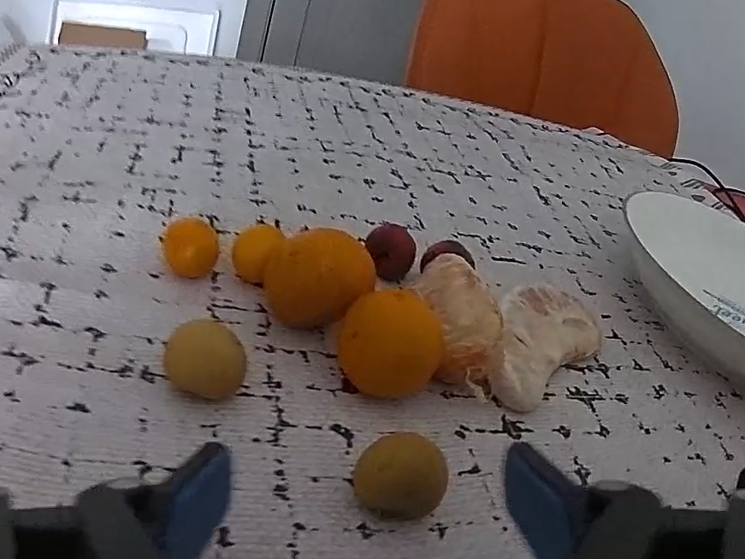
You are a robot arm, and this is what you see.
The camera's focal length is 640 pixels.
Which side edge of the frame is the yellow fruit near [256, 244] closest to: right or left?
left
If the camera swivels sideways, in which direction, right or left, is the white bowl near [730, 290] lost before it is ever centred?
left
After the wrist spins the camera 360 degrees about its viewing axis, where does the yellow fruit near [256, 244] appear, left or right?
left
